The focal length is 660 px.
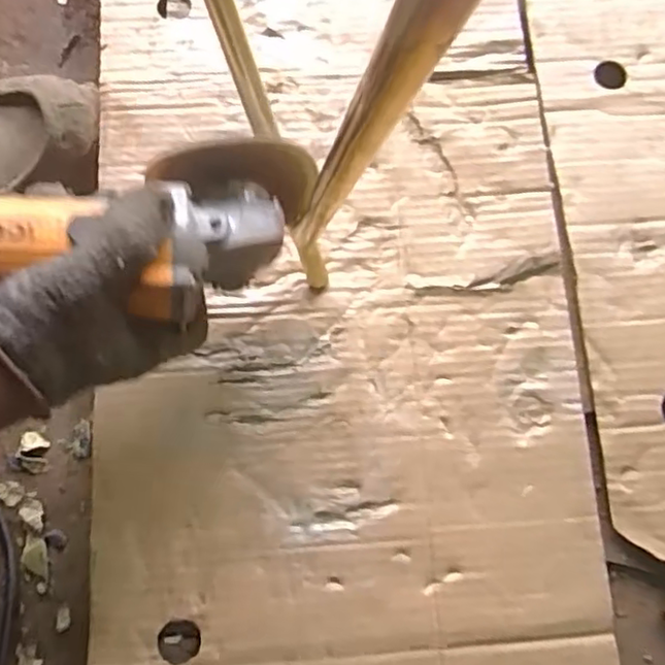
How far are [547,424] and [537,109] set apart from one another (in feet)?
0.77

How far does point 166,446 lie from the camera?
1.455ft

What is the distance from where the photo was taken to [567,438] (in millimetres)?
452

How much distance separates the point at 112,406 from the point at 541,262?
12.45 inches

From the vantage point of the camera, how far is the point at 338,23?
0.51 metres

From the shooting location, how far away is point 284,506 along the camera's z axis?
439 millimetres

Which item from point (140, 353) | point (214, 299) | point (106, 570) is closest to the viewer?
point (140, 353)

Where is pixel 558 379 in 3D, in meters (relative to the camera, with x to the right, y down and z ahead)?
(0.157, 0.033, 0.460)

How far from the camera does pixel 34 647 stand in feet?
1.48

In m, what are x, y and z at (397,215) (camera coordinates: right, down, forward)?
(0.048, -0.086, 0.482)

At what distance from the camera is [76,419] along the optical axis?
0.48 meters

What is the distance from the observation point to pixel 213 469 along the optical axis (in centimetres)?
44.2

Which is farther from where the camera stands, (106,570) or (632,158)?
(632,158)

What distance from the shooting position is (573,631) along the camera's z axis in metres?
0.43

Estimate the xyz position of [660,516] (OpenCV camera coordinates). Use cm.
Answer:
(21.7, 12.1, 44.2)

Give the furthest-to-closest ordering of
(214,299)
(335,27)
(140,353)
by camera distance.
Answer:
(335,27), (214,299), (140,353)

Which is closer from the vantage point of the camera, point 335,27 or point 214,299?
point 214,299

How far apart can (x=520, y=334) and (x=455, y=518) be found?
134 mm

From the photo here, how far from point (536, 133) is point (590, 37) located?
0.10m

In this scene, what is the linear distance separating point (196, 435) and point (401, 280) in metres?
0.18

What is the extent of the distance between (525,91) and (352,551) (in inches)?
14.13

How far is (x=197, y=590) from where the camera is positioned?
0.42m

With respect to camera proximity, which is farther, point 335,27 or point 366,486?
point 335,27
